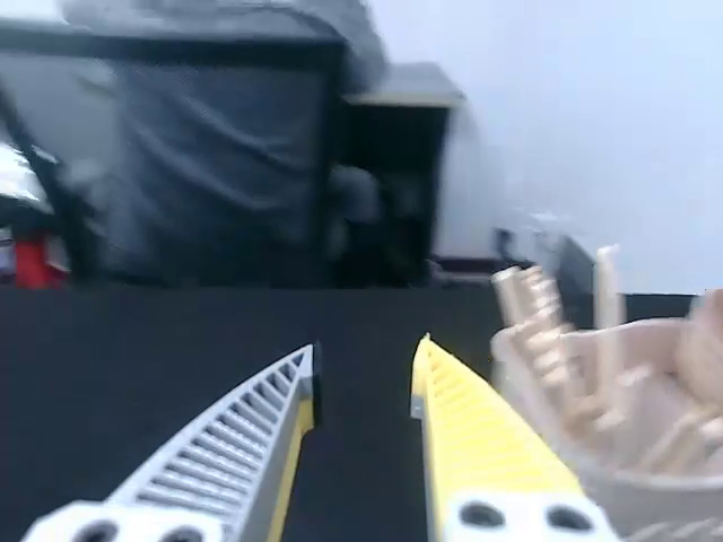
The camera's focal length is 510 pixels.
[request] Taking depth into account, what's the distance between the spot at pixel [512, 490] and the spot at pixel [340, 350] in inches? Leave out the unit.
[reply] 13.3
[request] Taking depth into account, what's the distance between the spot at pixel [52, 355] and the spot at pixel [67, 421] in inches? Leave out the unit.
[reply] 2.9
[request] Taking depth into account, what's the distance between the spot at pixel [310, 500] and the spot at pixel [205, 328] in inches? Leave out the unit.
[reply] 7.1
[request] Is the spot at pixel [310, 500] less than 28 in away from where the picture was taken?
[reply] Yes.
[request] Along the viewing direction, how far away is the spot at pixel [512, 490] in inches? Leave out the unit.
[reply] 3.2
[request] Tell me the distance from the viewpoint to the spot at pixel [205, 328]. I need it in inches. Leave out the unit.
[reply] 17.0
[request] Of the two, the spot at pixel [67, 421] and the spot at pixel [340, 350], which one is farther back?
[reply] spot at pixel [340, 350]
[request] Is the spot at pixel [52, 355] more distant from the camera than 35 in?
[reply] No.
